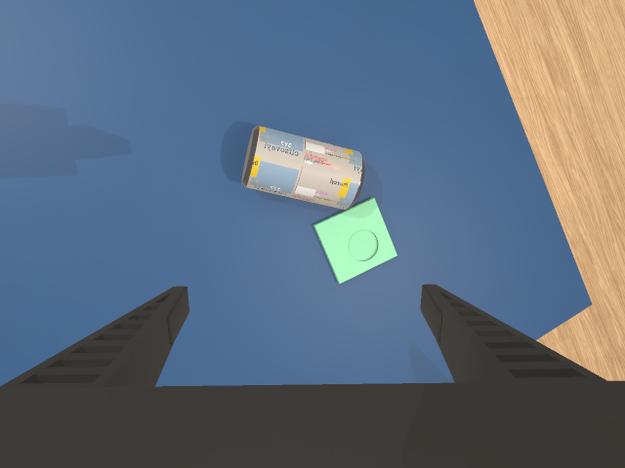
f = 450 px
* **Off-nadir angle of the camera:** 14 deg
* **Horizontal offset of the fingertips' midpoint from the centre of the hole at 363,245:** 14.3 cm
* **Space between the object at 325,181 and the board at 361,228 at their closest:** 1.3 cm
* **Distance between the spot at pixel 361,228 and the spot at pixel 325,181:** 9.8 cm
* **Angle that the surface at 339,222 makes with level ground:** 0 deg
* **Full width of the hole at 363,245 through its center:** 3.9 cm
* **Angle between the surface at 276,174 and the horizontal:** 25 deg
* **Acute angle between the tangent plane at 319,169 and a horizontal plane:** 2 deg
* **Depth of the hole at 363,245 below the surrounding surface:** 0.4 cm
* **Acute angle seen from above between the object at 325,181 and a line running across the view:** 13 deg
